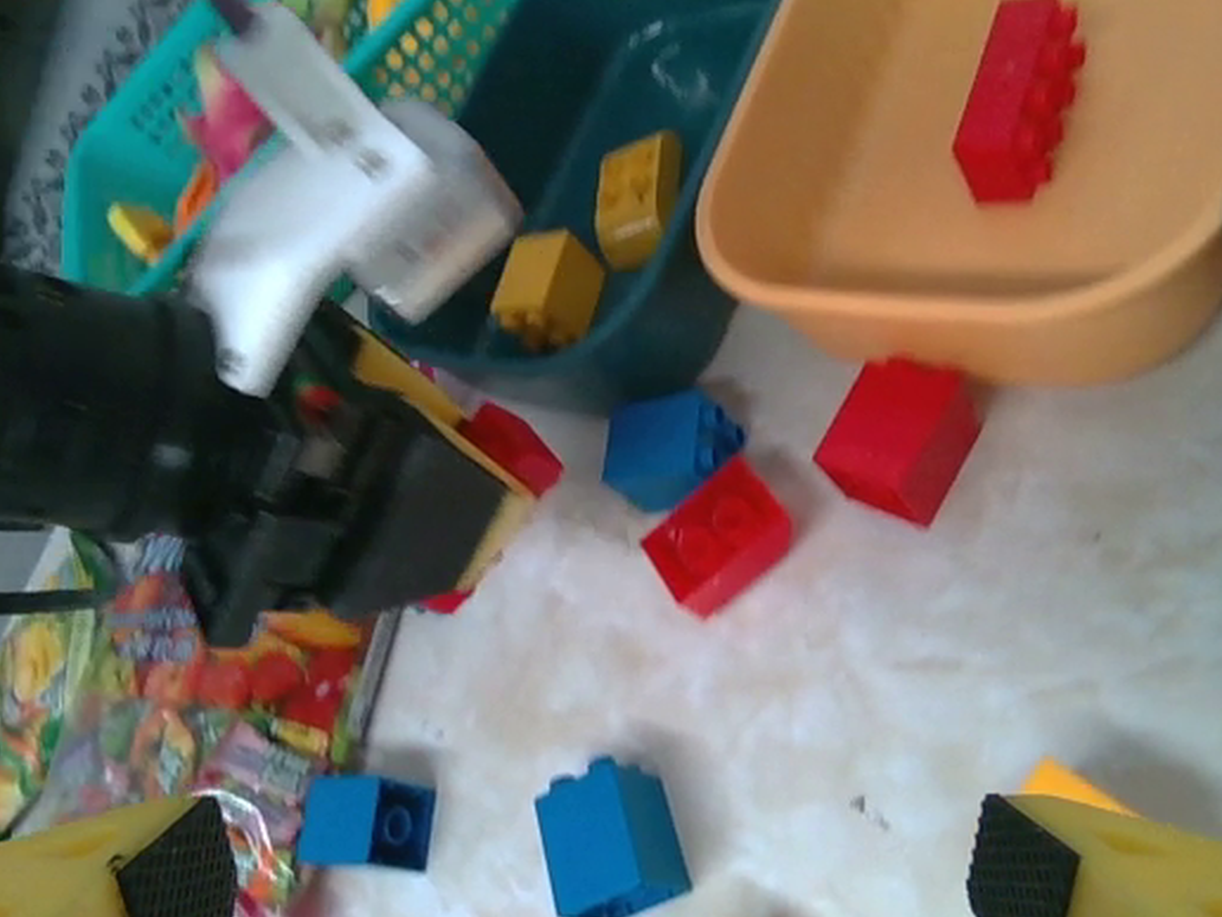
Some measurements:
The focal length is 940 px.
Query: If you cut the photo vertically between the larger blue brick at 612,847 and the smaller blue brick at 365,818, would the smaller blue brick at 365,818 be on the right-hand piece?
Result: no
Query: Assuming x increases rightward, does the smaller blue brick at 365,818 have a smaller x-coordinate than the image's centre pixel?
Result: yes
